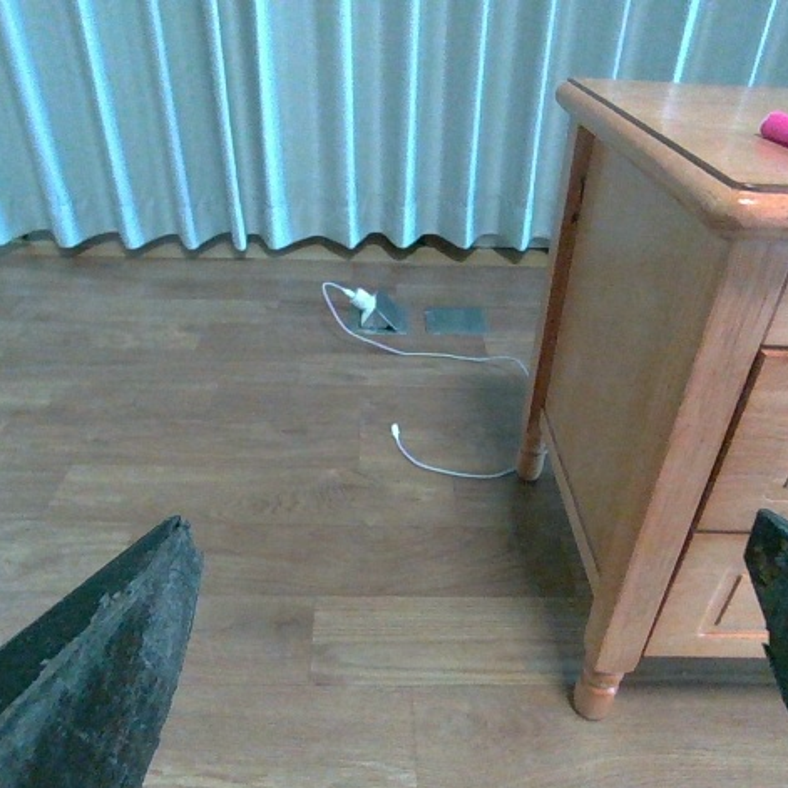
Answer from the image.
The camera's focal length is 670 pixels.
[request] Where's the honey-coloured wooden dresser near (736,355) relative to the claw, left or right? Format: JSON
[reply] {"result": "right"}
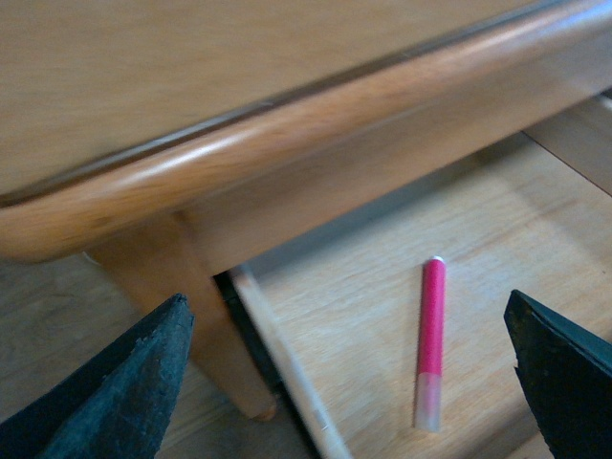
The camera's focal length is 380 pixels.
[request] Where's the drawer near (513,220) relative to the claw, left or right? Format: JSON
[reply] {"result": "right"}
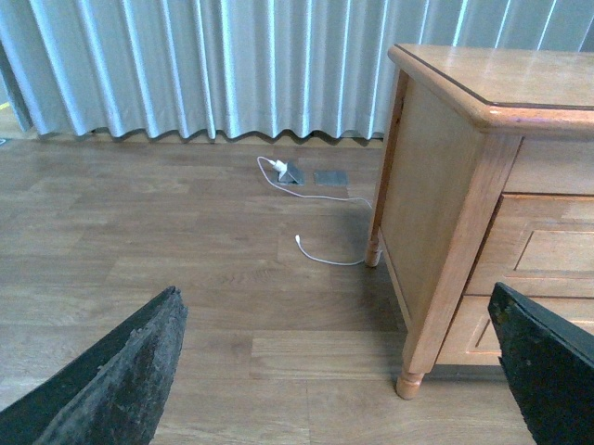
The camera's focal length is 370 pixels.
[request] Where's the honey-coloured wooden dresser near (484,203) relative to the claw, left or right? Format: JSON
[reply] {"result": "right"}
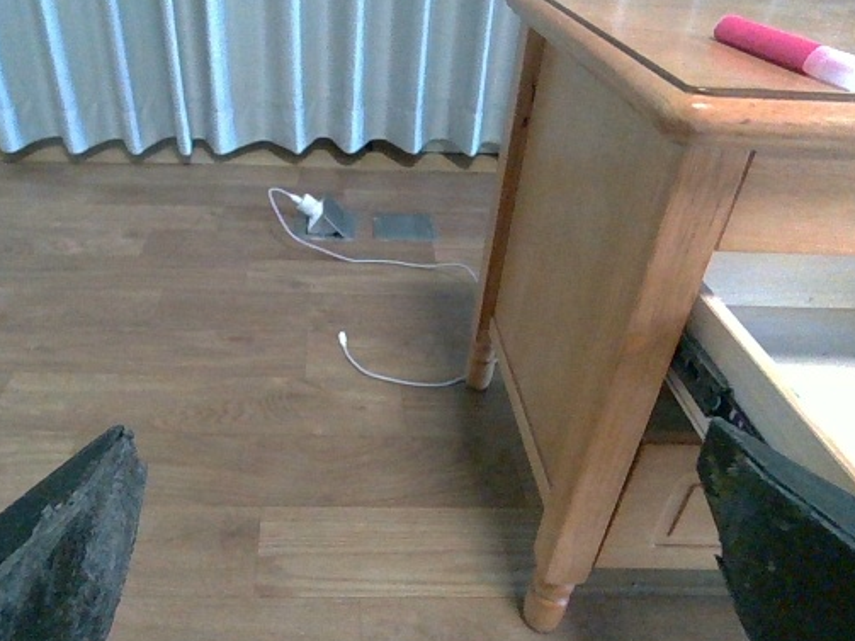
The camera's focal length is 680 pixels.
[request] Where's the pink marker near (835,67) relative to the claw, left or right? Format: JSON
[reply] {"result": "right"}
